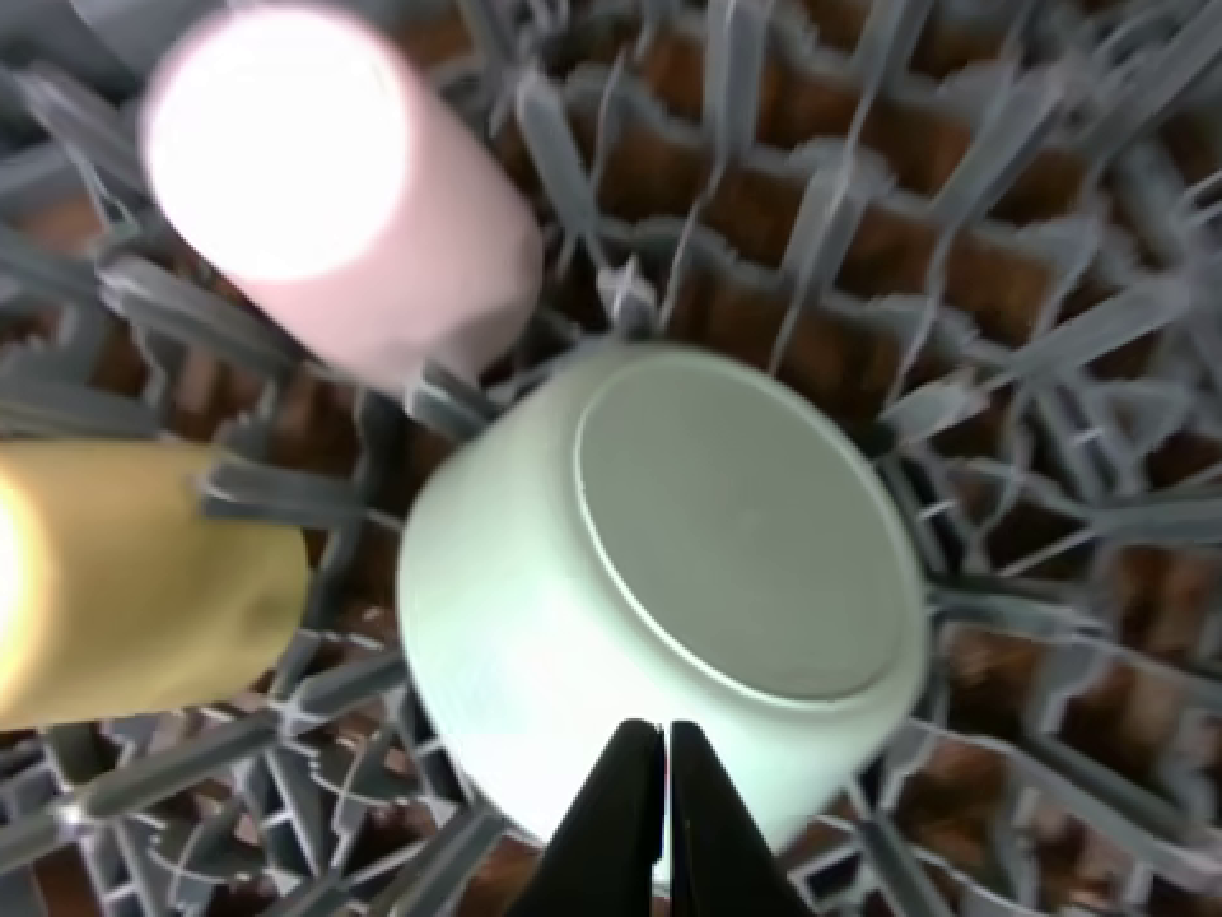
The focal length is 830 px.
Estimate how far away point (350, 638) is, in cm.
25.7
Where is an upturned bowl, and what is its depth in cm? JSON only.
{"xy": [703, 546], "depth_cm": 15.7}
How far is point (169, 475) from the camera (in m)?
0.191
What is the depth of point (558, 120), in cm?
20.2
